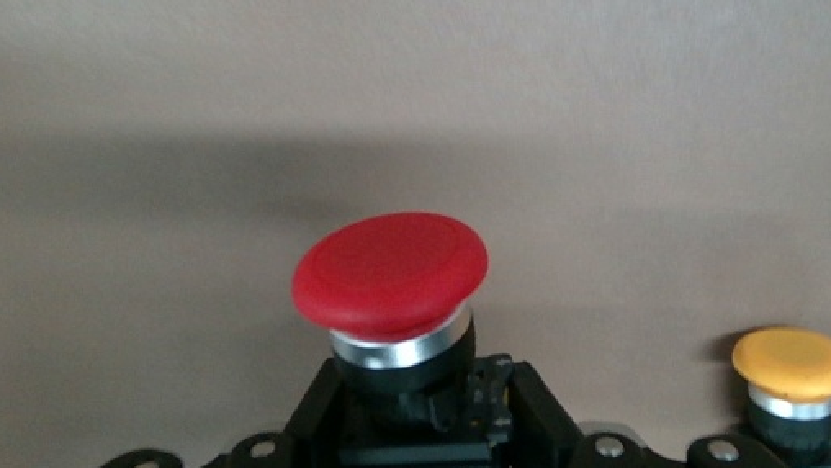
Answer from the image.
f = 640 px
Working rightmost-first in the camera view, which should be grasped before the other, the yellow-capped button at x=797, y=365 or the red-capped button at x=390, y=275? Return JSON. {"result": "the yellow-capped button"}
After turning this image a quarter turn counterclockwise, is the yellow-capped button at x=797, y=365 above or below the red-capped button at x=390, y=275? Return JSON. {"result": "above"}
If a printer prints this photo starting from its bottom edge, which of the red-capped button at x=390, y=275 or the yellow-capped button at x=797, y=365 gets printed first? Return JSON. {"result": "the yellow-capped button"}
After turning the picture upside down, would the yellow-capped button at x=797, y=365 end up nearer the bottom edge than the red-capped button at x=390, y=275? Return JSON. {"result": "no"}
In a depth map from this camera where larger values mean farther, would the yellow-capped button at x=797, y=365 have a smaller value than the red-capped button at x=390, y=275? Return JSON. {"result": "no"}
